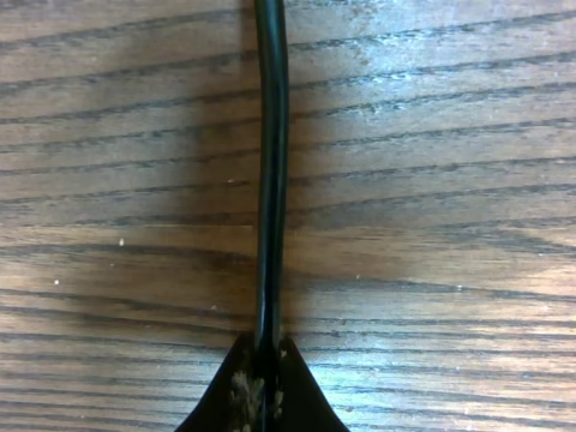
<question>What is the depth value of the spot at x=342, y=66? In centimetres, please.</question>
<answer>I'd say 8.0 centimetres.</answer>
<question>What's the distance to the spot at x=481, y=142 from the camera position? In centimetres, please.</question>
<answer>I'd estimate 8.4 centimetres.</answer>
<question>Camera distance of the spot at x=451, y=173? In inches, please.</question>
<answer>3.4 inches.</answer>
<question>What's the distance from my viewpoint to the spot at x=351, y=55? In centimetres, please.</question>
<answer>The camera is 7.9 centimetres from the spot at x=351, y=55.</answer>
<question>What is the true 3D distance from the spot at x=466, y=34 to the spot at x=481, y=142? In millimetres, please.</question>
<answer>roughly 22 millimetres</answer>
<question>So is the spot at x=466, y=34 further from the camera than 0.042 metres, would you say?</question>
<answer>yes</answer>
